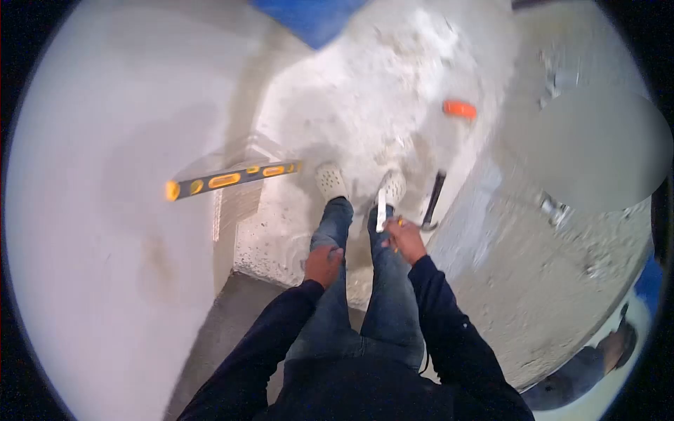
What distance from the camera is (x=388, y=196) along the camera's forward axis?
0.956m

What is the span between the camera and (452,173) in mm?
907

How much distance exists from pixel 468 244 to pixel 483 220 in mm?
117

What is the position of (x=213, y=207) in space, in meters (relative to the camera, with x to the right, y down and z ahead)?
(-0.471, -0.020, 0.725)

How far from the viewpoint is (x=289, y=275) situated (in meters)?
1.284

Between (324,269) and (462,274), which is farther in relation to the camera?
(462,274)

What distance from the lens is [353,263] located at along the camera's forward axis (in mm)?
1263

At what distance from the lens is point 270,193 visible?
1040 millimetres

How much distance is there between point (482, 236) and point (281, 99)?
0.991 m

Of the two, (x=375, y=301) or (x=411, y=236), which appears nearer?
(x=411, y=236)

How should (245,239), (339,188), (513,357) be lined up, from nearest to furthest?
(513,357) → (339,188) → (245,239)

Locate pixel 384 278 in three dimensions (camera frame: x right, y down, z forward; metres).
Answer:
(0.135, 0.193, 0.608)

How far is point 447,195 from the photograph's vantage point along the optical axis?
37.34 inches

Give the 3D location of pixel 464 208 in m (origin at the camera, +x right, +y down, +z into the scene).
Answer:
(0.575, -0.019, 0.876)

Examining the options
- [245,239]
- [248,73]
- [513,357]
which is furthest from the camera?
[245,239]

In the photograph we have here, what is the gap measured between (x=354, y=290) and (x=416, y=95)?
1.155 meters

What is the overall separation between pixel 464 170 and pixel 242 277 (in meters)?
1.458

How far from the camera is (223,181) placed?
0.575 m

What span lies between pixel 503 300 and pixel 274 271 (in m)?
1.212

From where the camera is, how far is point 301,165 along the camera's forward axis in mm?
968

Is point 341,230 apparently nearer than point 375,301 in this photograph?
No

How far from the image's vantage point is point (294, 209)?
3.544 ft

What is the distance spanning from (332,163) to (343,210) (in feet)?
0.692
